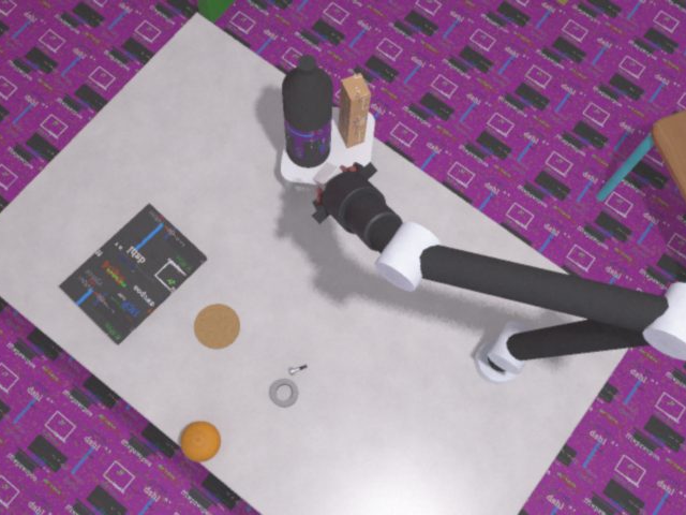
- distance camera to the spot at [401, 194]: 1.65 m
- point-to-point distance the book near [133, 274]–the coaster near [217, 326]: 0.19 m
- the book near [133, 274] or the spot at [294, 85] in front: The spot at [294, 85]
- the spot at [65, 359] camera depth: 2.33 m
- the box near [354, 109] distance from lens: 1.44 m
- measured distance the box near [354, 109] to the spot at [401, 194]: 0.27 m
